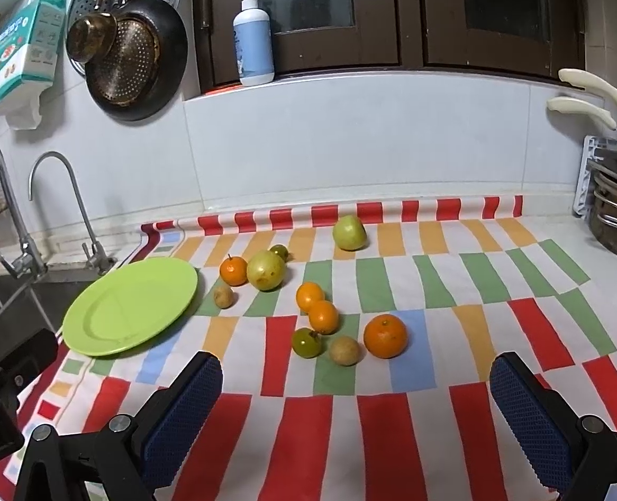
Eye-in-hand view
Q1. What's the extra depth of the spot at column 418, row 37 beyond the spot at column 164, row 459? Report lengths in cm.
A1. 38.7cm

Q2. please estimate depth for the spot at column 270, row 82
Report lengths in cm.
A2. 49.1cm

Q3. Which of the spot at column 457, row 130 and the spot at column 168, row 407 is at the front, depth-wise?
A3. the spot at column 168, row 407

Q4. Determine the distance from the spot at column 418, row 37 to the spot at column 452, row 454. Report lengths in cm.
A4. 59.0cm

